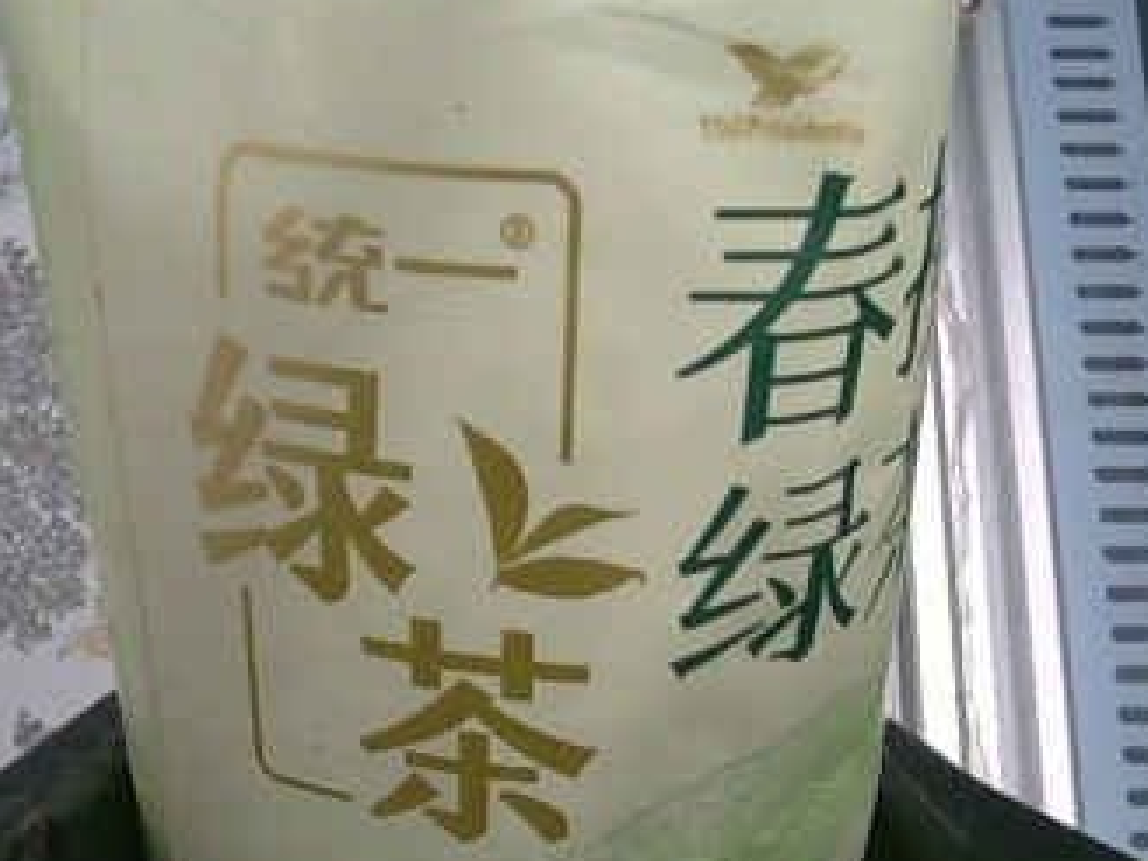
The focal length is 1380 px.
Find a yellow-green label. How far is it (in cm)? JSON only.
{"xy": [495, 278], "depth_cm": 7.0}
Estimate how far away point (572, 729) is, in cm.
8.3
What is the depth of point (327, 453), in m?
0.08
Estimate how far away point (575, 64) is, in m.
0.07
